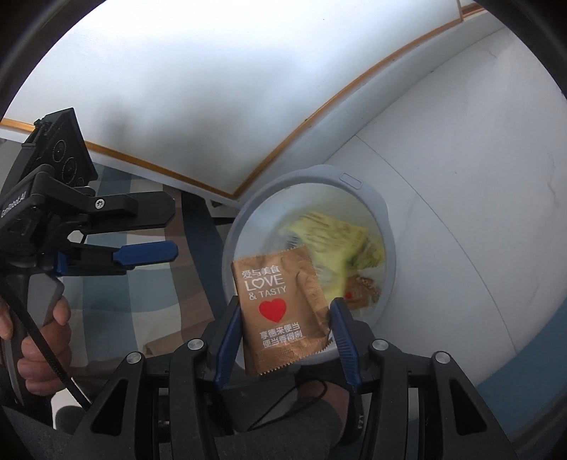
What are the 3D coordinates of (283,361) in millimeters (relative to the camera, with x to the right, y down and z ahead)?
(-3, 57, 97)

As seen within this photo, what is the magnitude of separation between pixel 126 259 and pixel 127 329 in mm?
103

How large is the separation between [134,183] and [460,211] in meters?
0.545

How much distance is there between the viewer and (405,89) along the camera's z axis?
32.2 centimetres

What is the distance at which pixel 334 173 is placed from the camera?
0.175 meters

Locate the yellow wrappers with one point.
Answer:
[333, 244]

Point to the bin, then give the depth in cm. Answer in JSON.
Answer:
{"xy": [386, 226], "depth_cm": 14.1}

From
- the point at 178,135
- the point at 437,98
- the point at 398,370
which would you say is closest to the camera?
the point at 398,370

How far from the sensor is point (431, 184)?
0.976ft

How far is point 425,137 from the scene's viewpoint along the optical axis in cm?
30.7

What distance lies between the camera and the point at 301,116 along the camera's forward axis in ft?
1.028

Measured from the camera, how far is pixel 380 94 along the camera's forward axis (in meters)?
0.315

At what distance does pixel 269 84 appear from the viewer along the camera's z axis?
24.5 cm

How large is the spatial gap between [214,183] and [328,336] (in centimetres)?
33.4

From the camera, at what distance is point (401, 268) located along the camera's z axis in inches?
12.29

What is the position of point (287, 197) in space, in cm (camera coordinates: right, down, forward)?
(-0.1, -4.9, 22.0)

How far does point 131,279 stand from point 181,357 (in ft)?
0.702

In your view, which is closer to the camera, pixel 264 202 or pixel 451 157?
pixel 264 202
